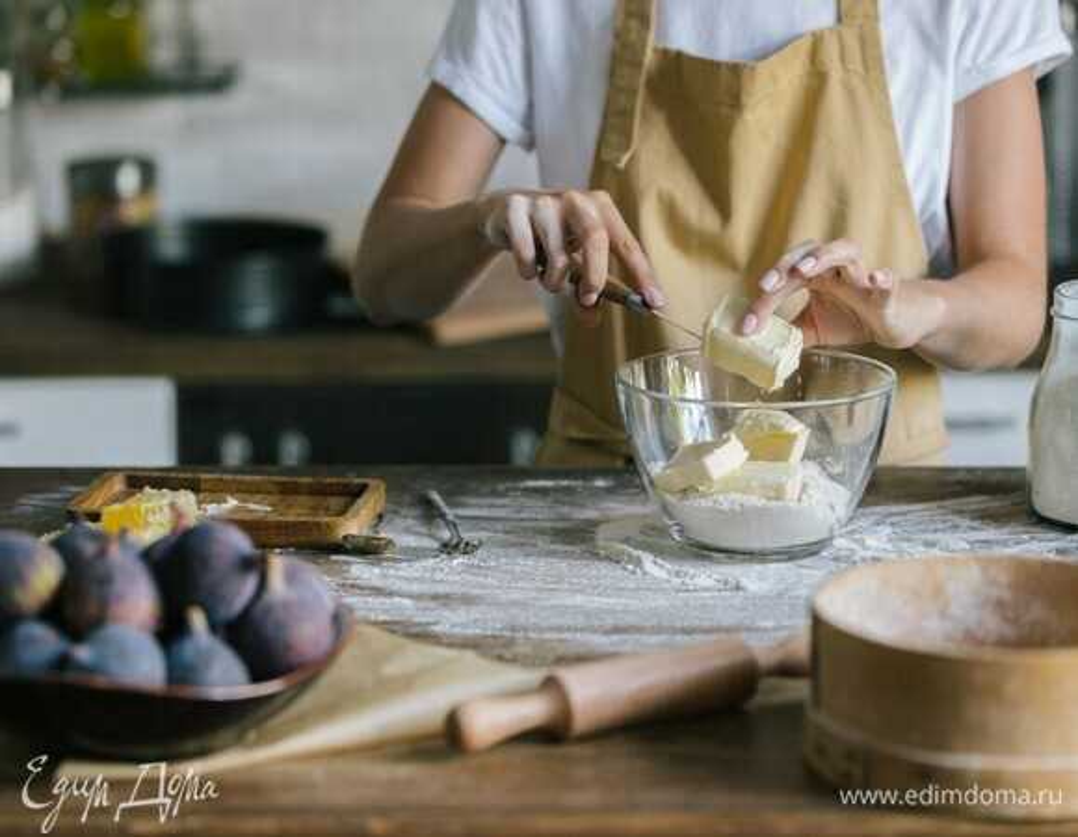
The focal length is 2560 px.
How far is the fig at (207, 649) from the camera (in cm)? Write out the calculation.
Opposite edges: (168, 673), (249, 674)
Physical size ≈ 4.2 cm
Apparent size = sqrt((249 - 168)^2 + (674 - 673)^2) = 81 px
Depth = focal length * physical size / apparent size = 2560 * 4.2 / 81 = 132.7 cm
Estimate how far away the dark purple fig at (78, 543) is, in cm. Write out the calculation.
Opposite edges: (61, 555), (97, 527)
Physical size ≈ 2.5 cm
Apparent size = sqrt((97 - 61)^2 + (555 - 527)^2) = 46 px
Depth = focal length * physical size / apparent size = 2560 * 2.5 / 46 = 139.1 cm
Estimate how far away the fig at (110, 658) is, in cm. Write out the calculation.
Opposite edges: (69, 649), (167, 665)
Physical size ≈ 5.1 cm
Apparent size = sqrt((167 - 69)^2 + (665 - 649)^2) = 99 px
Depth = focal length * physical size / apparent size = 2560 * 5.1 / 99 = 131.9 cm
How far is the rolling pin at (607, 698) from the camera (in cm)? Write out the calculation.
Opposite edges: (447, 728), (810, 652)
Physical size ≈ 20.3 cm
Apparent size = sqrt((810 - 447)^2 + (728 - 652)^2) = 371 px
Depth = focal length * physical size / apparent size = 2560 * 20.3 / 371 = 140.1 cm
